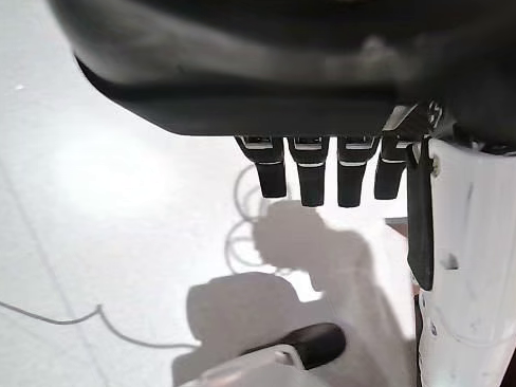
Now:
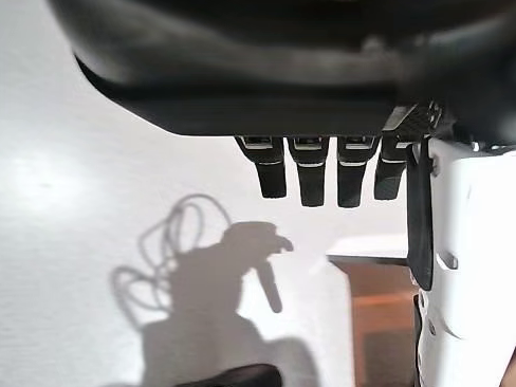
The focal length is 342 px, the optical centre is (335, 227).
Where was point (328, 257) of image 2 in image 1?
[385, 220]
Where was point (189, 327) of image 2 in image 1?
[255, 292]
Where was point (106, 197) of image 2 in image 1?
[168, 172]
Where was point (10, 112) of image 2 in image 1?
[75, 97]
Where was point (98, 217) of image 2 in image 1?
[164, 192]
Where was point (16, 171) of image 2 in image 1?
[87, 153]
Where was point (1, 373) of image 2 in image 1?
[97, 336]
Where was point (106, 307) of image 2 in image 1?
[179, 275]
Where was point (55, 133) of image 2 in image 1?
[117, 114]
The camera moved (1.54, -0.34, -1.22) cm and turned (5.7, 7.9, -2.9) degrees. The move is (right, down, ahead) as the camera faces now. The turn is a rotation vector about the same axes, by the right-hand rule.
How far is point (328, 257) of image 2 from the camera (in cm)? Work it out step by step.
Same point in image 1: (385, 220)
Lens distortion: small
With the camera's turn undone = (385, 220) rotated by (-5.7, -7.9, 2.9) degrees = (337, 255)
Parallax in x = 337 - 328 = 9 px, too small to triangulate
Depth ~ 65.4 cm
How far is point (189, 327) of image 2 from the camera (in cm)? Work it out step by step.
Same point in image 1: (255, 292)
Lens distortion: small
With the camera's turn undone = (255, 292) rotated by (-5.7, -7.9, 2.9) degrees = (196, 326)
Parallax in x = 196 - 189 = 7 px, too small to triangulate
Depth ~ 56.2 cm
